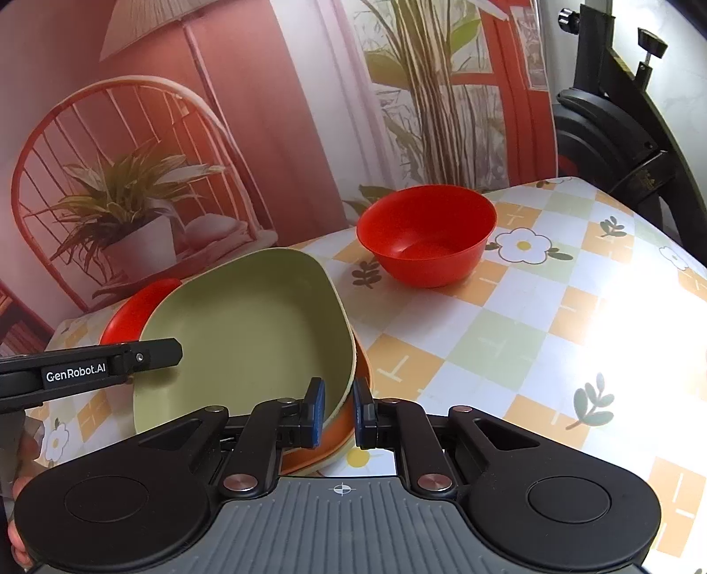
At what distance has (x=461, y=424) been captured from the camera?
80 mm

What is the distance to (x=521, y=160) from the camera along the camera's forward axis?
17.78 inches

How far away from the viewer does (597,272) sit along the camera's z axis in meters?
0.222

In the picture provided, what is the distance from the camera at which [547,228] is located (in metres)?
0.280

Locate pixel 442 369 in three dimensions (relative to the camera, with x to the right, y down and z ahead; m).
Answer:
(0.071, 0.042, 0.216)

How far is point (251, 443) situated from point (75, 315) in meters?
0.688

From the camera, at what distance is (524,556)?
3.4cm

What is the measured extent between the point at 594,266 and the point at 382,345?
0.207 meters

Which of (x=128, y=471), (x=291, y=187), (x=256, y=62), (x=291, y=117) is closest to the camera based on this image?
(x=128, y=471)

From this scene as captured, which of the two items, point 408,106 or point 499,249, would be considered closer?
point 499,249

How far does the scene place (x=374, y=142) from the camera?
0.434 meters

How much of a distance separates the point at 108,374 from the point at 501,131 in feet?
1.852

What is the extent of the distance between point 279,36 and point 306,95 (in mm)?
94

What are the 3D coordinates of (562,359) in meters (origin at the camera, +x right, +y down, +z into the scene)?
(0.154, 0.035, 0.187)

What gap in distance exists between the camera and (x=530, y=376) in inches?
7.43

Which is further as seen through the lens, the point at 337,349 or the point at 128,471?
the point at 337,349

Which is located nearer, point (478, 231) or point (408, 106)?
point (478, 231)

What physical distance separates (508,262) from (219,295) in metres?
0.239

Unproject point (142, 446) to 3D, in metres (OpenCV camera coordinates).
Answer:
(-0.046, 0.033, 0.063)

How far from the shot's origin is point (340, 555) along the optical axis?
39 millimetres

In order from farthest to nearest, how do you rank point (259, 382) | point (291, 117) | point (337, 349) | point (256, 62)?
point (291, 117), point (256, 62), point (259, 382), point (337, 349)

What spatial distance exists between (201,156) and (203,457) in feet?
1.467

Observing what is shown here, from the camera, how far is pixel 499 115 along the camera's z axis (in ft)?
1.323
